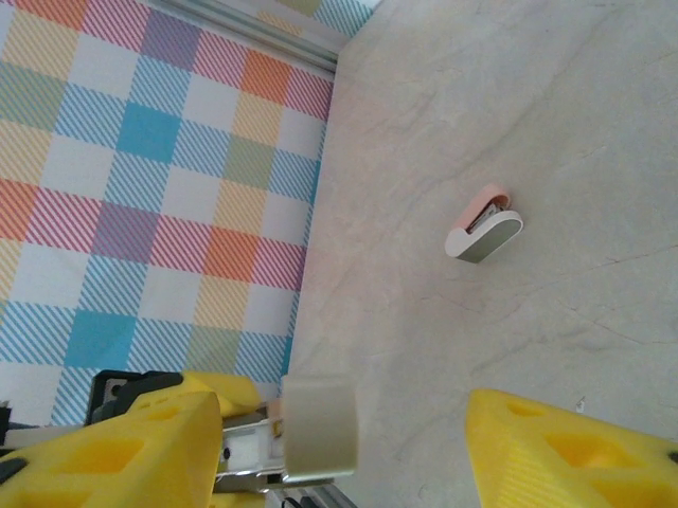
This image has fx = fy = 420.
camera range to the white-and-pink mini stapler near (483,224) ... 327 mm.
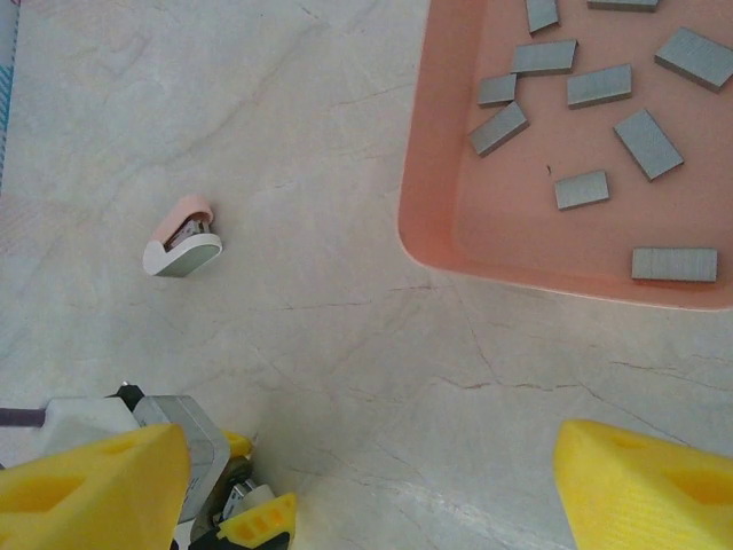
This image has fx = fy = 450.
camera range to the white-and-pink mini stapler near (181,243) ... 308 mm.
